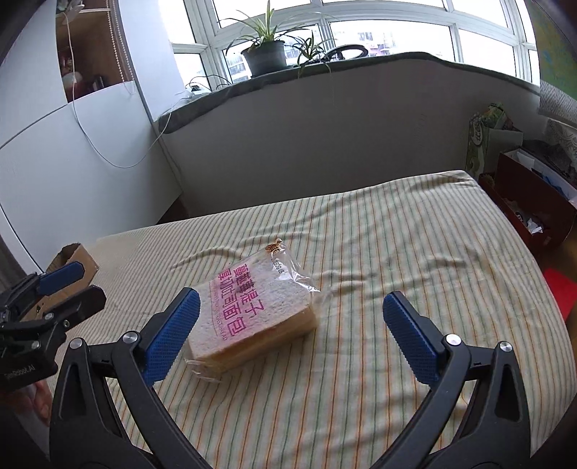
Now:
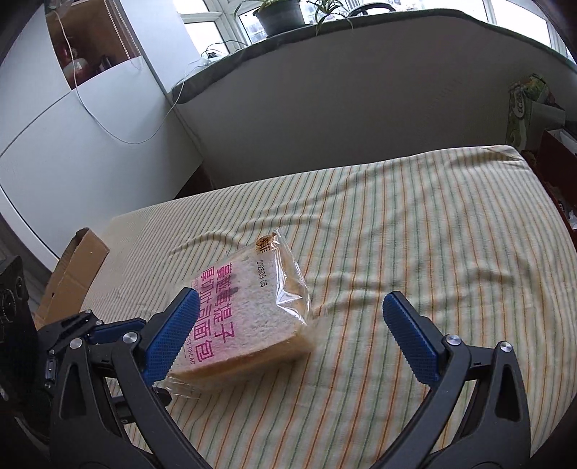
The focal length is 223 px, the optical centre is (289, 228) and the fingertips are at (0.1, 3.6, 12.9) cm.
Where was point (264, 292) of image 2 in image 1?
[277, 282]
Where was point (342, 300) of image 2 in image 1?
[334, 289]
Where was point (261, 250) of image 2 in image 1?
[272, 252]
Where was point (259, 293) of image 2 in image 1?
[273, 283]
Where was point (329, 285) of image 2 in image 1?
[322, 280]
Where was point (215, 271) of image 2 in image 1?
[231, 271]
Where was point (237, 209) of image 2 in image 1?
[235, 229]
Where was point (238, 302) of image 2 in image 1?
[258, 290]
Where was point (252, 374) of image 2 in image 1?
[269, 351]
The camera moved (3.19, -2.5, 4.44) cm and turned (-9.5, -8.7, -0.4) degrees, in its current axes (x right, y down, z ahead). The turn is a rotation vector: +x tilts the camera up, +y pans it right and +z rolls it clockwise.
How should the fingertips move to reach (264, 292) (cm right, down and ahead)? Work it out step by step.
In image 1: (277, 282)
Lens distortion: small
Corrected for the turn = (277, 282) rotated by (9.5, 8.7, 0.4) degrees = (311, 244)
Shift in y = 244 - 292 = -48 px
Pixels from centre = 244 - 228 = 16 px
Depth = (focal length * move down - pixels from centre * move ahead) / shift = (223 * (-2.5) - 16 * 4.44) / (-48) = (-557.5 - 71.04) / (-48) = -628.54 / (-48) = 13.1 cm
Right of the camera: about -1.6 cm
Down from the camera: about 3.9 cm
From the fingertips = (right, down, depth) - fingertips = (-1.6, 3.9, 13.1) - (0.1, 3.6, 12.9) = (-1.7, 0.3, 0.2) cm
Between the fingers? yes
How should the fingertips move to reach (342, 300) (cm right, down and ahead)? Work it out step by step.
In image 1: (334, 289)
Lens distortion: small
Corrected for the turn = (334, 289) rotated by (9.5, 8.7, 0.4) degrees = (368, 253)
Shift in y = 253 - 300 = -47 px
Pixels from centre = 253 - 228 = 25 px
Depth = (focal length * move down - pixels from centre * move ahead) / shift = (223 * (-2.5) - 25 * 4.44) / (-47) = (-557.5 - 111) / (-47) = -668.5 / (-47) = 14.2 cm
Right of the camera: about 3.6 cm
Down from the camera: about 4.9 cm
From the fingertips = (right, down, depth) - fingertips = (3.6, 4.9, 14.2) - (0.1, 3.6, 12.9) = (3.5, 1.3, 1.3) cm
Between the fingers? maybe
